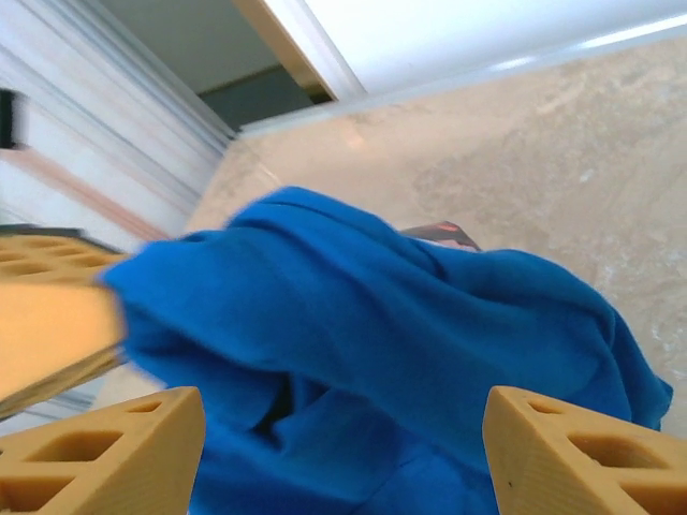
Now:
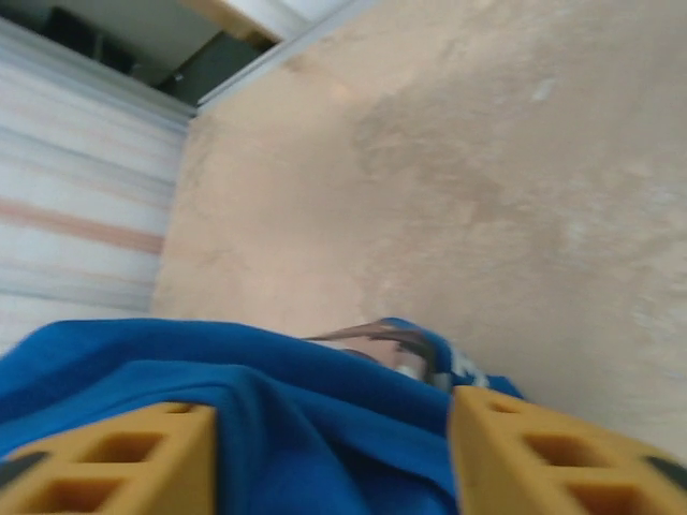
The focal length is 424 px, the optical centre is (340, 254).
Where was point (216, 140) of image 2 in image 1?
[261, 161]
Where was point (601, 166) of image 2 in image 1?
[630, 231]
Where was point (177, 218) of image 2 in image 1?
[200, 221]
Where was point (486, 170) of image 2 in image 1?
[537, 222]
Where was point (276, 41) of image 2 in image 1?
[333, 98]
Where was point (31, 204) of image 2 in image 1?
[68, 170]
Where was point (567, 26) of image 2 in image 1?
[607, 138]
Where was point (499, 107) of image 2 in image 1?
[551, 181]
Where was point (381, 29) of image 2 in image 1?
[450, 109]
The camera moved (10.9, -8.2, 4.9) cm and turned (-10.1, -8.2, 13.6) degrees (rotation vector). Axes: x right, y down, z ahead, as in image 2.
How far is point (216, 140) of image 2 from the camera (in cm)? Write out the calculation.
Same point in image 1: (261, 161)
Lens distortion: small
With the camera's turn undone = (261, 161) rotated by (10.1, 8.2, -13.6) degrees = (290, 97)
Disparity in x = 290 - 216 = 74 px
Pixels from centre = 290 - 340 = -50 px
Depth = (focal length * move right - pixels from centre * move ahead) / disparity = (424 * 10.9 - (-50) * 4.9) / 74 = (4621.6 - (-245)) / 74 = 4866.6 / 74 = 65.8 cm
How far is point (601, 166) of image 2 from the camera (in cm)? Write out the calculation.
Same point in image 1: (630, 231)
Lens distortion: small
With the camera's turn undone = (630, 231) rotated by (10.1, 8.2, -13.6) degrees = (719, 59)
Disparity in x = 719 - 601 = 118 px
Pixels from centre = 719 - 340 = 379 px
Depth = (focal length * move right - pixels from centre * move ahead) / disparity = (424 * 10.9 - 379 * 4.9) / 118 = (4621.6 - 1857.1) / 118 = 2764.5 / 118 = 23.4 cm
